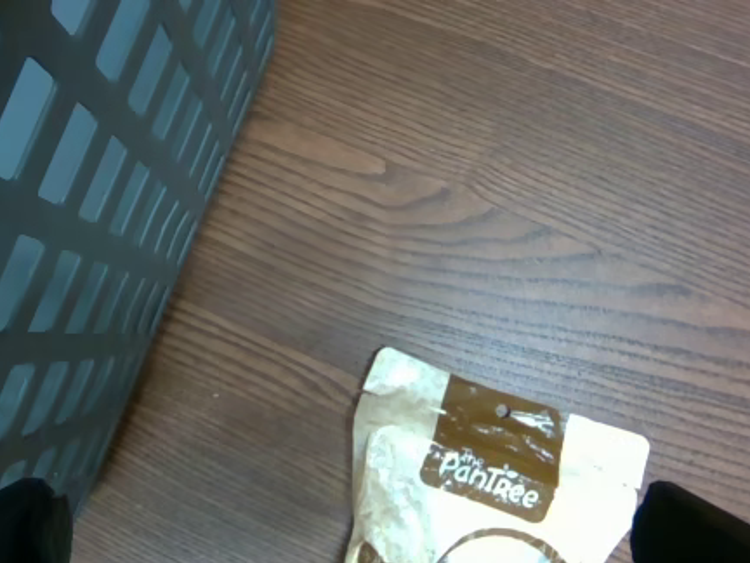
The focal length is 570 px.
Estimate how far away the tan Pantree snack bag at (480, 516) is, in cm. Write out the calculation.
True size ~ 14.3 cm
Endpoints: (353, 484), (611, 549)
Apparent size = sqrt((611 - 353)**2 + (549 - 484)**2) = 266 px
Depth = focal length * true size / apparent size = 570 * 14.3 / 266 = 30.6 cm
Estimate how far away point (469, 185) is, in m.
0.329
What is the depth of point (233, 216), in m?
0.334
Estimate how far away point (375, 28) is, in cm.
33.9
